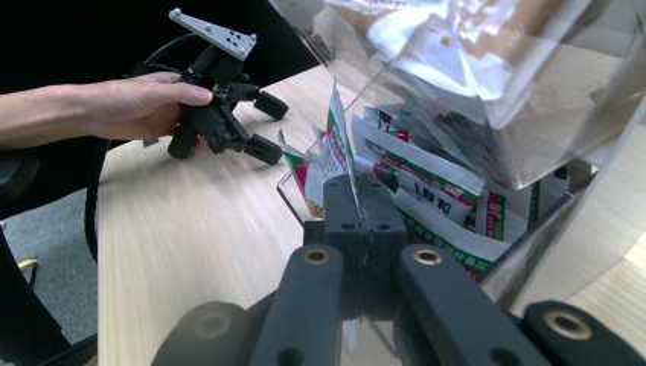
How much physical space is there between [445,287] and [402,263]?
0.037 feet

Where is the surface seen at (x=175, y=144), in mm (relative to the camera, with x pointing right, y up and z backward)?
(-173, 46, -391)

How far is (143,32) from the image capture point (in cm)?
83.3

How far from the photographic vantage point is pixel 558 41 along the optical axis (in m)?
0.08

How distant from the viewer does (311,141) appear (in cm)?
39.2

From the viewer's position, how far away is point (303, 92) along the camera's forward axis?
48.3cm

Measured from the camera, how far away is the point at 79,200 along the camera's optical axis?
5.042 ft

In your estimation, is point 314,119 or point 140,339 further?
point 314,119

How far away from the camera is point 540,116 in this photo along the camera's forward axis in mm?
93

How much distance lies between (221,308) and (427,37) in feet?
0.28

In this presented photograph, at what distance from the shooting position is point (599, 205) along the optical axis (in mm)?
131

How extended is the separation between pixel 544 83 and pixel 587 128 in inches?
1.77

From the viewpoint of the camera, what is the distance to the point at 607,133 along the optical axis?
0.386 feet

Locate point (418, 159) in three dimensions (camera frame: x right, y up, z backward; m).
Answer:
(0.042, 0.010, -0.145)

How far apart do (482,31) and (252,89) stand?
1.178 ft

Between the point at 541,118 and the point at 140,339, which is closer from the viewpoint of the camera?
the point at 541,118
